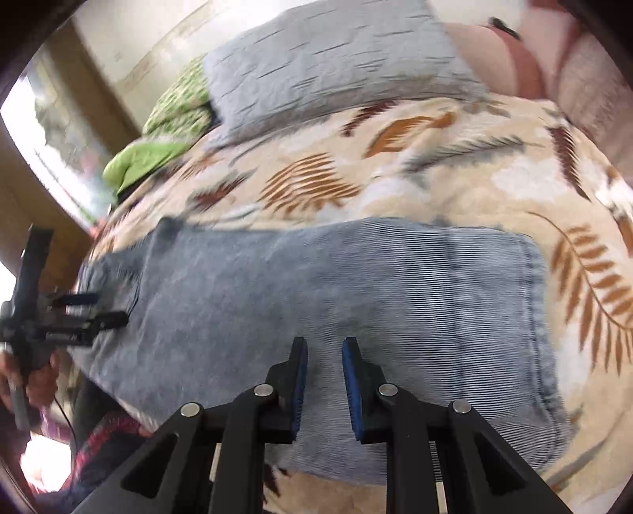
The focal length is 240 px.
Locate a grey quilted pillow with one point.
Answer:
[336,67]

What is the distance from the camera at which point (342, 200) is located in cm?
24.7

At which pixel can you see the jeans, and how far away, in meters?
(356, 285), 0.163 meters

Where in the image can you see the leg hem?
(534, 316)

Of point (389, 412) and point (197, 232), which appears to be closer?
point (389, 412)

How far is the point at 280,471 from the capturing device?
0.402 feet

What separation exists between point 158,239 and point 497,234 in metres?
0.383

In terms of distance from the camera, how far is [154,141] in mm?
525

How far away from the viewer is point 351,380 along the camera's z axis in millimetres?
86

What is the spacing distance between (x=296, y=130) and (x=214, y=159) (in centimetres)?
21.2

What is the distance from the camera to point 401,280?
0.152 m

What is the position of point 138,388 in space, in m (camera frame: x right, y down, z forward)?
(-0.179, 0.107, 0.170)

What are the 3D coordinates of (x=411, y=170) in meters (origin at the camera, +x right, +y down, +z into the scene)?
(0.086, -0.103, 0.204)

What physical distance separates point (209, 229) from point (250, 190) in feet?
0.287

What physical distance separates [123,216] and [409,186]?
76.8 centimetres

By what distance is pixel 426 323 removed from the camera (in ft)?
0.448

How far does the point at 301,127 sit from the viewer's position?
41.7 cm

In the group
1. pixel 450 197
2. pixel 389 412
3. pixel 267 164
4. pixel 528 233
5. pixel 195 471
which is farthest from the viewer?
pixel 267 164

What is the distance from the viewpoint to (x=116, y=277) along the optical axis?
0.285 meters

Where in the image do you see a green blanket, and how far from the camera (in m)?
[158, 150], 0.545 m

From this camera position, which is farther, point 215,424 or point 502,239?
point 502,239
